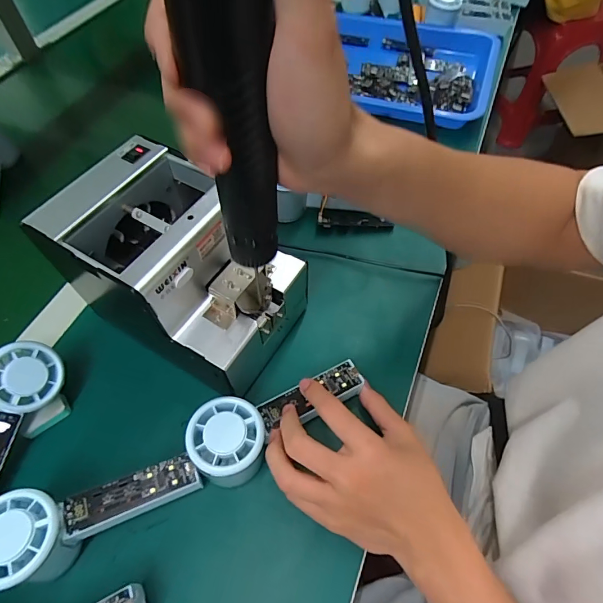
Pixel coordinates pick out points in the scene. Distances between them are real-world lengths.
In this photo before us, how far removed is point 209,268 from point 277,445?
0.162 metres

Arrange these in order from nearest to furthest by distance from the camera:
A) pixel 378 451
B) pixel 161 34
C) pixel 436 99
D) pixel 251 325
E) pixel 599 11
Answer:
pixel 161 34 < pixel 378 451 < pixel 251 325 < pixel 436 99 < pixel 599 11

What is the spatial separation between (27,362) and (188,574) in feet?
0.707

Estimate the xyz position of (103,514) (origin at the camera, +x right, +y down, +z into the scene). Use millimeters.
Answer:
(-144, 155, 287)

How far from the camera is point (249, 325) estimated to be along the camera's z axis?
12.74 inches

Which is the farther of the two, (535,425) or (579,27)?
(579,27)

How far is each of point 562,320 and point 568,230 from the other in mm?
902

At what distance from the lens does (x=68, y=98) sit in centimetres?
75.0

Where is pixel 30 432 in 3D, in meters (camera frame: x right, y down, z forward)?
(-0.242, 0.117, 0.352)

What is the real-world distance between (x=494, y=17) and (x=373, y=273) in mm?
592

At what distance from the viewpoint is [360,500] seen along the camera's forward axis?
274mm

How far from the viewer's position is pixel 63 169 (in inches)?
24.38

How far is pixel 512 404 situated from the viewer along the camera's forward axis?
1.297ft

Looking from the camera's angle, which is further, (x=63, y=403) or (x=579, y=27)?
(x=579, y=27)

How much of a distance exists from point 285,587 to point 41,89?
0.879 meters

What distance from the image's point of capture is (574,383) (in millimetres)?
336

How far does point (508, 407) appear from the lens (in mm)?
399

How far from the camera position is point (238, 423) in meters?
0.299

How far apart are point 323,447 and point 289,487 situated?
3.5 centimetres

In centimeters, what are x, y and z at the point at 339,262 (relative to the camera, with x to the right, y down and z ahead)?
(4.3, -4.5, 45.0)

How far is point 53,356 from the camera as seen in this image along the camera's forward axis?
1.141 feet

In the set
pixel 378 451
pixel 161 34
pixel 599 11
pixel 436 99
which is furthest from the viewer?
pixel 599 11

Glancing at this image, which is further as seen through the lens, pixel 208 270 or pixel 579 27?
pixel 579 27
